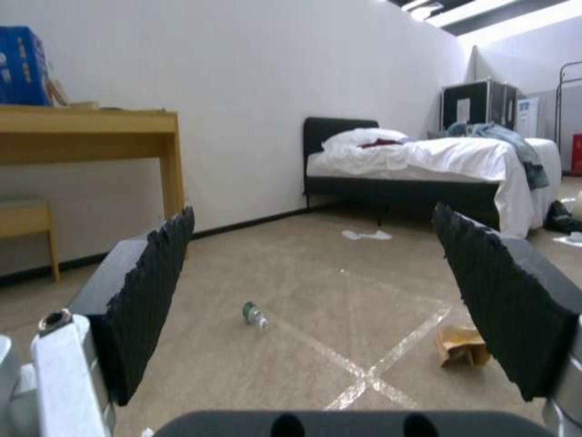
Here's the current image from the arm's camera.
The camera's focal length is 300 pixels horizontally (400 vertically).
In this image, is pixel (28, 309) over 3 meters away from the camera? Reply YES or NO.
NO.

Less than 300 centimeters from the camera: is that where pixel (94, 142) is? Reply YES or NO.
YES.

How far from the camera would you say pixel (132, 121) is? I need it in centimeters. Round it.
~188 centimeters.

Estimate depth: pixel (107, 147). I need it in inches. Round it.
~81 inches.

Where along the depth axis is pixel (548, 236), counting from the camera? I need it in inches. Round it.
~82 inches.

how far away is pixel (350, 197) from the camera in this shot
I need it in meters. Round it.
~2.96 meters.

